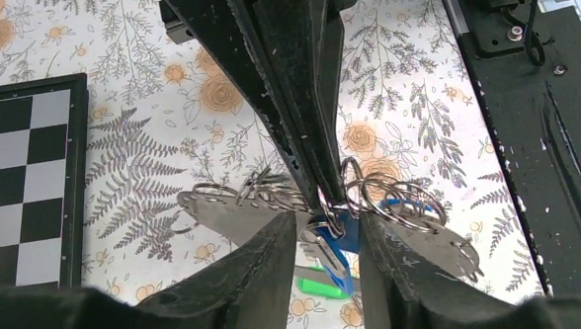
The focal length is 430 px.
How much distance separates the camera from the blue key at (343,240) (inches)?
6.2
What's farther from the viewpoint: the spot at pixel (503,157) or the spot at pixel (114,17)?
spot at pixel (114,17)
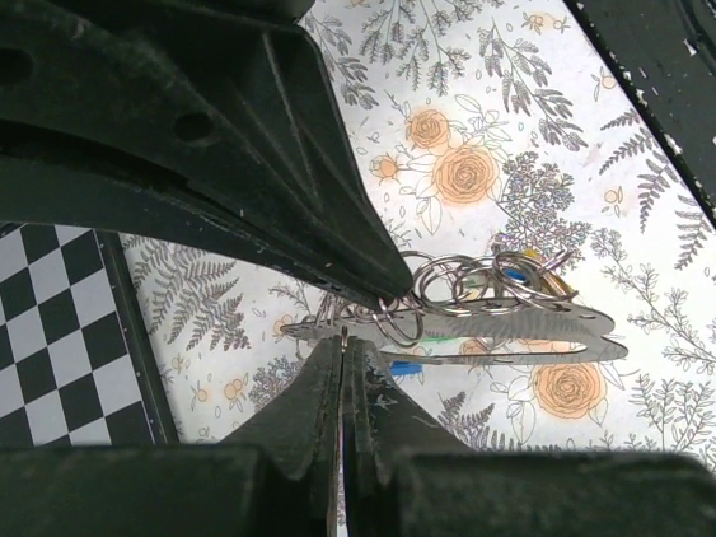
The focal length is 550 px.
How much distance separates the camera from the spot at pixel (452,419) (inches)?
13.4
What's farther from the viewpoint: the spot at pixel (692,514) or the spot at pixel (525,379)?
spot at pixel (525,379)
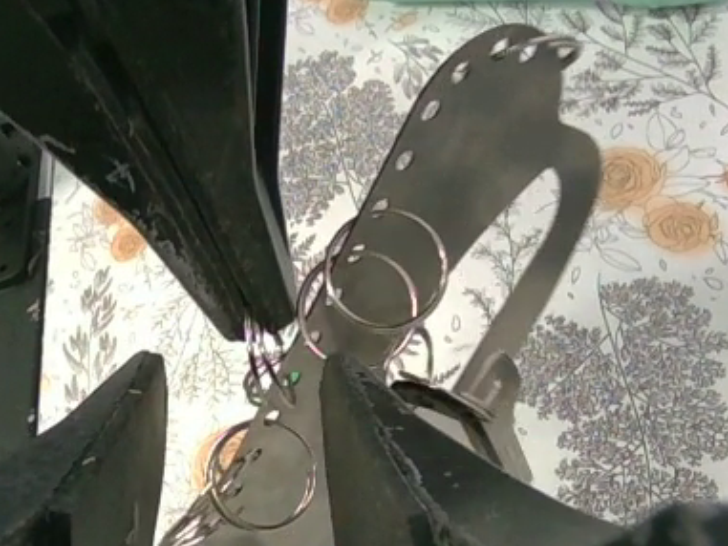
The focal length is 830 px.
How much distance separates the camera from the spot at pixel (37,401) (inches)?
18.1
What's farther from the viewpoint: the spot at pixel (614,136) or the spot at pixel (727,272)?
spot at pixel (614,136)
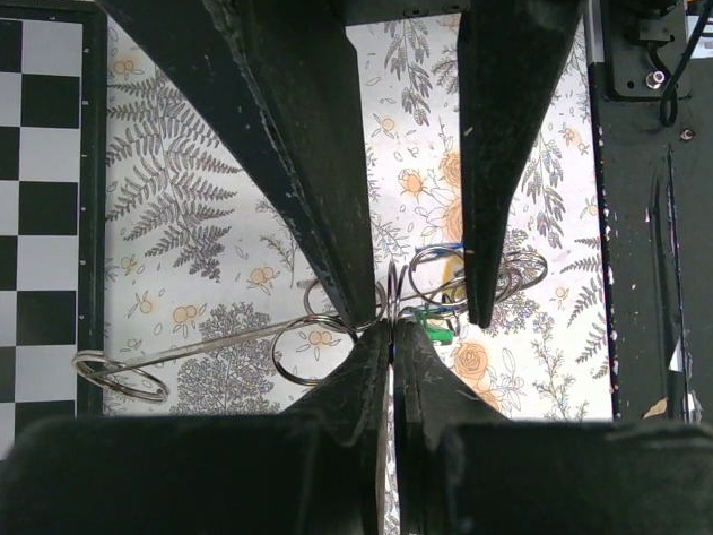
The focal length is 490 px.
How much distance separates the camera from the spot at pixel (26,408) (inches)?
13.0
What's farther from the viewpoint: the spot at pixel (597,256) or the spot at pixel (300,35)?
spot at pixel (597,256)
